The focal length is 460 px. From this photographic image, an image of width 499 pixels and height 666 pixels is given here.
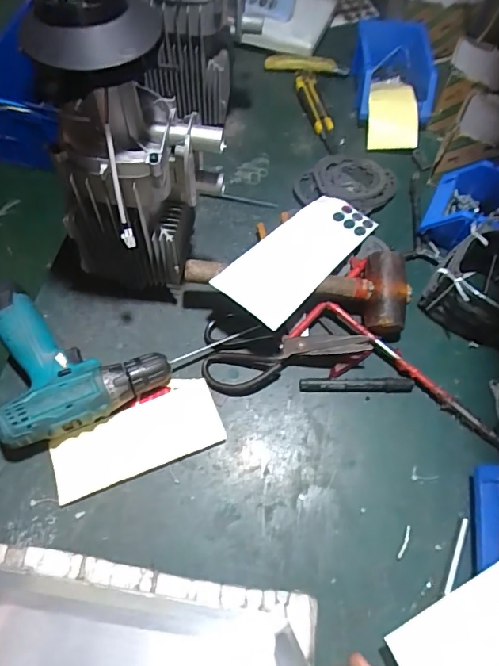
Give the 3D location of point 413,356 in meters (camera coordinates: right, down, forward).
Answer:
(0.209, 0.030, 0.588)

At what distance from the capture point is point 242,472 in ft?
1.677

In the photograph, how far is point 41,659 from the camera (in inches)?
10.63

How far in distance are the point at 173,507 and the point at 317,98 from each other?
67.2 centimetres

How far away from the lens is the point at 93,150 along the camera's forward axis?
0.425 metres

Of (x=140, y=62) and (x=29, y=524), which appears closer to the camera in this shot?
(x=140, y=62)

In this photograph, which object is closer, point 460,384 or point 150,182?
point 150,182

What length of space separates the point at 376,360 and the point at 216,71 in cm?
43.5

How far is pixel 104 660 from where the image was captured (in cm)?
27.0

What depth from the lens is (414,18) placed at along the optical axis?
0.789 meters

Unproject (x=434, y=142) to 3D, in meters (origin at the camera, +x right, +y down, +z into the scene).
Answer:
(0.309, -0.318, 0.769)

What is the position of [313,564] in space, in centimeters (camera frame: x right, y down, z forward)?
(6.5, 23.7, 47.2)

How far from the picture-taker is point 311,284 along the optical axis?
598 mm

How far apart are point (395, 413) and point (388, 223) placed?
0.927 ft

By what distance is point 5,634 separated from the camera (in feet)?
0.906

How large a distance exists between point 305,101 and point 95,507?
684mm

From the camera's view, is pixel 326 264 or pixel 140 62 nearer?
pixel 140 62

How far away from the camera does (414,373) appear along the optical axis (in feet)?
1.815

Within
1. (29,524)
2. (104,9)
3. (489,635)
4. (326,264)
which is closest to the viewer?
(104,9)

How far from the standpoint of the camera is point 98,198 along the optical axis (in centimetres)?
45.4

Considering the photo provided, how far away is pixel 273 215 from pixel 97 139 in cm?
29.9

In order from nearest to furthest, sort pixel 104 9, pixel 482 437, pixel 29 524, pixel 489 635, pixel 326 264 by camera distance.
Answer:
pixel 104 9, pixel 489 635, pixel 29 524, pixel 482 437, pixel 326 264

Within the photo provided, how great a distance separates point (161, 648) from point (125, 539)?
0.215 m
